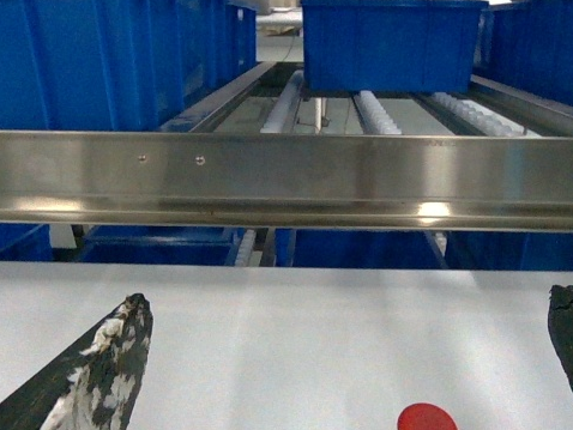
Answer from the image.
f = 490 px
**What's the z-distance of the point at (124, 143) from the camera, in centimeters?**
Approximately 47.0 centimeters.

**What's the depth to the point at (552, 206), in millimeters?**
The point at (552, 206) sits about 476 millimeters away.

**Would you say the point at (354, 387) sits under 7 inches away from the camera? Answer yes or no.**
No

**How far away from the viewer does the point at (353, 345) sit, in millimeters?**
I'd say 467 millimeters.

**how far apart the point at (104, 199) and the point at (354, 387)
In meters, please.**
I get 0.303 meters.

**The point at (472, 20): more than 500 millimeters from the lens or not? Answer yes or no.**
Yes

